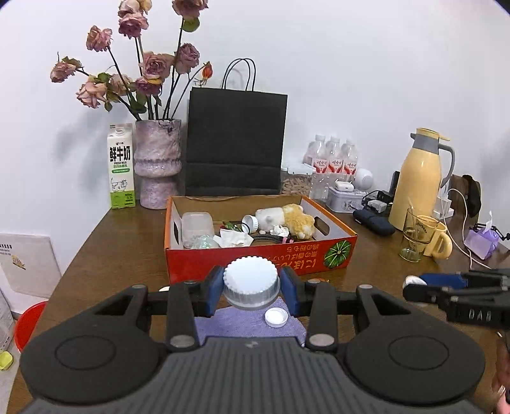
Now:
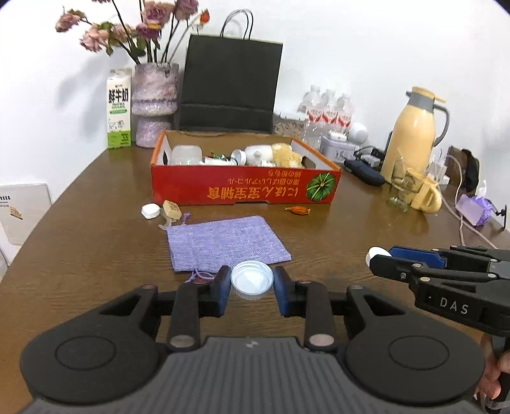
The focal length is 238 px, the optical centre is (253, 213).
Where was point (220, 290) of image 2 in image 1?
on the gripper
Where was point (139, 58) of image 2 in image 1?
[140, 114]
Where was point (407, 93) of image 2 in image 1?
[411, 135]
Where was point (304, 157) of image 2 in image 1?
[316, 217]
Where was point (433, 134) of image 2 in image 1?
[439, 175]
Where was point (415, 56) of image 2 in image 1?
[413, 91]
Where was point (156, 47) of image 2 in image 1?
[157, 103]
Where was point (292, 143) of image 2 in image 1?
[302, 202]
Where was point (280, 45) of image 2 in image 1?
[285, 96]
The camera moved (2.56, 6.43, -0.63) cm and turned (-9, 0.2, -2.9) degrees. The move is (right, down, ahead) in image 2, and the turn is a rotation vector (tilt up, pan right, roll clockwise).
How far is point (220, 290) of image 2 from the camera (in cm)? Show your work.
In image 1: it moves with the camera, so can't triangulate
Depth ≈ 10.2 cm
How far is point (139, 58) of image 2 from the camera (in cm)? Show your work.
In image 1: (140, 114)
Lens distortion: too large to triangulate
Depth ≈ 48.1 cm
